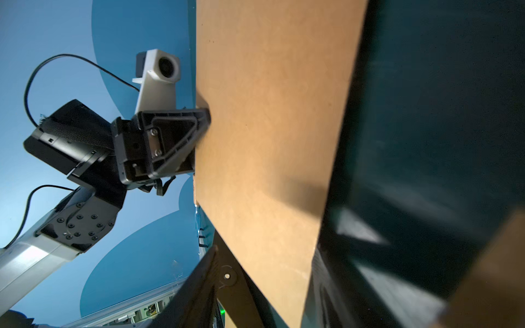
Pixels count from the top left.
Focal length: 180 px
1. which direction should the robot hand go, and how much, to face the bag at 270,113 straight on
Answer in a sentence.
Along its own axes, the gripper should go toward the bag at 270,113 by 0.3 cm to the right and 6.0 cm up.
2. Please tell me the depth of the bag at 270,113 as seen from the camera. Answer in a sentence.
Measured from the camera, the bag at 270,113 is 10.4 cm away.
